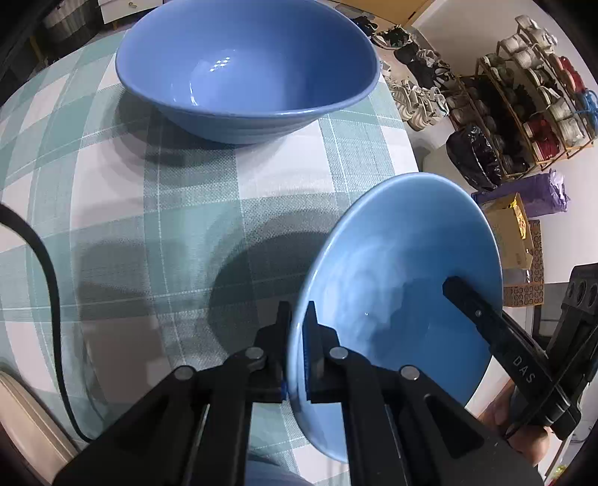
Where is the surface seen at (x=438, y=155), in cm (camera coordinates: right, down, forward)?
(55.0, -36.1, 71.8)

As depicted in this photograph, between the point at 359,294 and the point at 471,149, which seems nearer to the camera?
the point at 359,294

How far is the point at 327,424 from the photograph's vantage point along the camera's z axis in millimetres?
92

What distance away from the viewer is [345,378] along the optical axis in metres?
0.065

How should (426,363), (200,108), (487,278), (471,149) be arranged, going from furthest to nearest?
(471,149) → (426,363) → (487,278) → (200,108)

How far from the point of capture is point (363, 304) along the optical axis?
0.175 metres

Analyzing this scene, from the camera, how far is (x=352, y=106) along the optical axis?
209 millimetres

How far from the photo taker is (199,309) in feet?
0.493

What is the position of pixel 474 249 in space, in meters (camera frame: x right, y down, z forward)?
(0.133, 0.001, 0.135)

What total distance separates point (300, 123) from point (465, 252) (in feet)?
0.487

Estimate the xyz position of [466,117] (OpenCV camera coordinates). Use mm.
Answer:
(1020, -784, 925)

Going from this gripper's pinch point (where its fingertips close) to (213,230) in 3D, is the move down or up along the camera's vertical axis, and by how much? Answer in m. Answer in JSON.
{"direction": "up", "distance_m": 0.048}

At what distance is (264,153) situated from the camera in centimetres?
17.6

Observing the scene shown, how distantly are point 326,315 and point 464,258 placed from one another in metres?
0.117

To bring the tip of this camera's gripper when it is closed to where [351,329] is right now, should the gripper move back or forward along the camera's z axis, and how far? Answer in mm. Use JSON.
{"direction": "forward", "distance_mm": 38}

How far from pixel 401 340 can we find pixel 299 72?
0.842 feet

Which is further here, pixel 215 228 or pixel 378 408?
pixel 215 228

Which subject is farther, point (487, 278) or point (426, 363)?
point (426, 363)

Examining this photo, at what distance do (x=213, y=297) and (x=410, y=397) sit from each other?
0.139 meters

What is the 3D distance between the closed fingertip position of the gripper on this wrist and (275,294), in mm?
40

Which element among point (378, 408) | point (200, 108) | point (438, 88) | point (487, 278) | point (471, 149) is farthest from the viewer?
point (438, 88)

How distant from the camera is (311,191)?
0.184 metres

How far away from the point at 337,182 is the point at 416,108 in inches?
35.87

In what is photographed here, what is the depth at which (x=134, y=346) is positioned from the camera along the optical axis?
13.1cm

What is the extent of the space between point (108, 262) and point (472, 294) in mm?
279

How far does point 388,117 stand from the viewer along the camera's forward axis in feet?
0.733

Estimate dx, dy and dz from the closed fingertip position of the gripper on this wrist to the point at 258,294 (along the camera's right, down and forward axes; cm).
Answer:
(-2.8, -0.1, 3.4)
